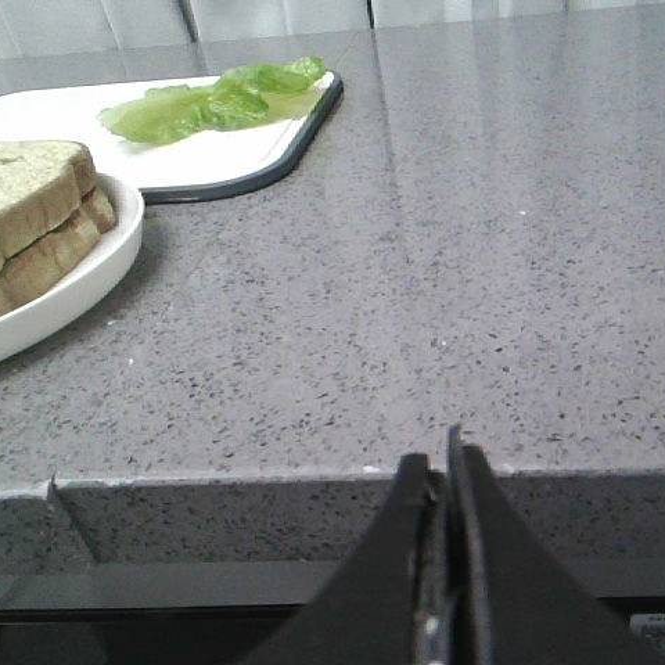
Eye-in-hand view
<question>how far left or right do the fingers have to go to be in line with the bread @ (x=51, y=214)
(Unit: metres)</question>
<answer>left by 0.166</answer>
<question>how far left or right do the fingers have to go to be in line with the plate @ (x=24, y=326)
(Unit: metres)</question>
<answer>left by 0.148</answer>
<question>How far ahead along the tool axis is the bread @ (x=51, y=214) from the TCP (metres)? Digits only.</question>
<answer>0.192</answer>
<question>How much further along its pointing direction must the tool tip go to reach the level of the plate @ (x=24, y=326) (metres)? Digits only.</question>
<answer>0.128</answer>
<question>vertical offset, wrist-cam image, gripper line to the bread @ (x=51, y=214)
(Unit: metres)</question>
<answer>up by 0.009</answer>
